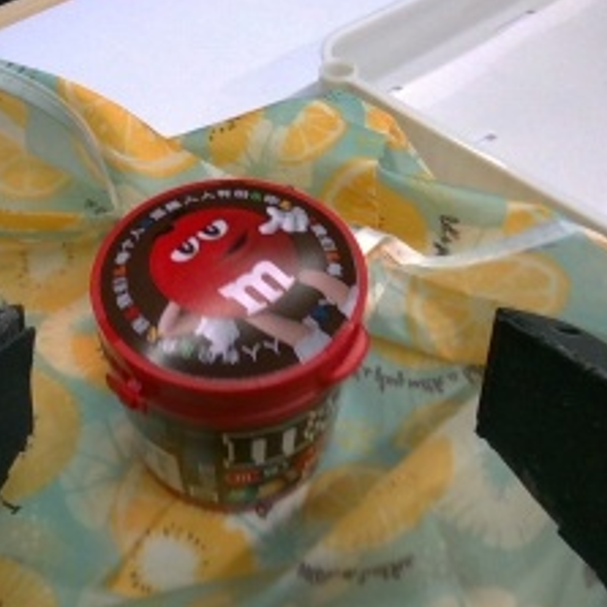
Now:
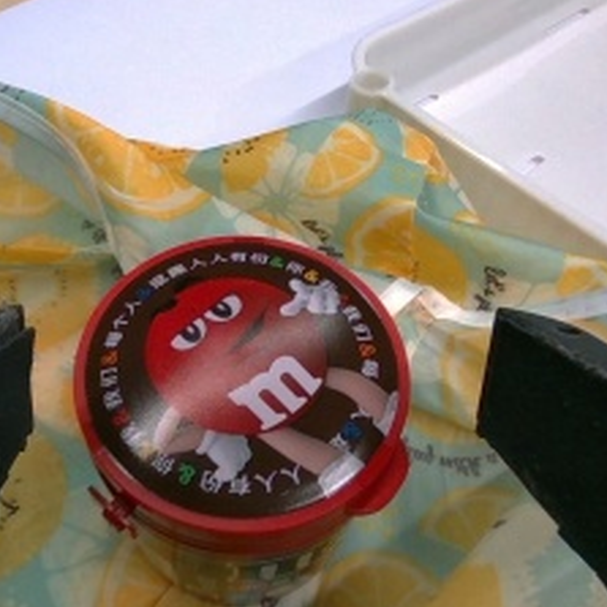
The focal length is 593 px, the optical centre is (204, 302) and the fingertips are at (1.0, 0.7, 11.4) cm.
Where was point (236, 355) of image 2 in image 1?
[224, 262]
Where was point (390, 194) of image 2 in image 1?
[355, 156]
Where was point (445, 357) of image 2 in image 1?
[409, 296]
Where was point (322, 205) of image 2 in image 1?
[297, 170]
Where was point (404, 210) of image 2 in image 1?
[367, 169]
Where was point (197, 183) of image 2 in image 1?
[187, 150]
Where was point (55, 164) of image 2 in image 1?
[63, 136]
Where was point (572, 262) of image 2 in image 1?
[514, 207]
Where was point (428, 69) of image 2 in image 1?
[392, 64]
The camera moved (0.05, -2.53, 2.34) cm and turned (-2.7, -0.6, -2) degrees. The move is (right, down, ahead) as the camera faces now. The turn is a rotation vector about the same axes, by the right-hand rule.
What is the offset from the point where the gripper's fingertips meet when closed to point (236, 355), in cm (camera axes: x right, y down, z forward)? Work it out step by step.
Same point in image 1: (224, 262)
Lens distortion: small
Corrected for the turn = (224, 262) rotated by (2.7, 0.6, 2) degrees = (232, 235)
Shift in y = 235 - 355 = -120 px
Pixels from centre = 235 - 302 = -67 px
Depth = (focal length * move down - pixels from centre * move ahead) / shift = (593 * (-2.53) - (-67) * 2.34) / (-120) = (-1500.29 - (-156.78)) / (-120) = -1343.51 / (-120) = 11.2 cm
Right of the camera = (x - centre x) * depth / focal length = (236 - 204) * 11.2 / 593 = 0.6 cm
Down from the camera = (y - centre y) * depth / focal length = (355 - 302) * 11.2 / 593 = 1.0 cm
Offset = (right, down, depth) - fingertips = (0.6, 1.0, 11.2) - (1.0, 0.7, 11.4) = (-0.4, 0.3, -0.2) cm
Would closing now pinch that exact spot? yes
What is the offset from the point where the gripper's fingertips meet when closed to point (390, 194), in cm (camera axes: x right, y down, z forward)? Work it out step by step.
Same point in image 1: (355, 156)
Lens distortion: small
Corrected for the turn = (355, 156) rotated by (2.7, 0.6, 2) degrees = (369, 131)
Shift in y = 131 - 194 = -63 px
Pixels from centre = 131 - 302 = -171 px
Depth = (focal length * move down - pixels from centre * move ahead) / shift = (593 * (-2.53) - (-171) * 2.34) / (-63) = (-1500.29 - (-400.14)) / (-63) = -1100.15 / (-63) = 17.5 cm
Right of the camera = (x - centre x) * depth / focal length = (390 - 204) * 17.5 / 593 = 5.5 cm
Down from the camera = (y - centre y) * depth / focal length = (194 - 302) * 17.5 / 593 = -3.2 cm
Offset = (right, down, depth) - fingertips = (5.5, -3.2, 17.5) - (1.0, 0.7, 11.4) = (4.5, -3.9, 6.1) cm
Would closing now pinch that exact spot? no
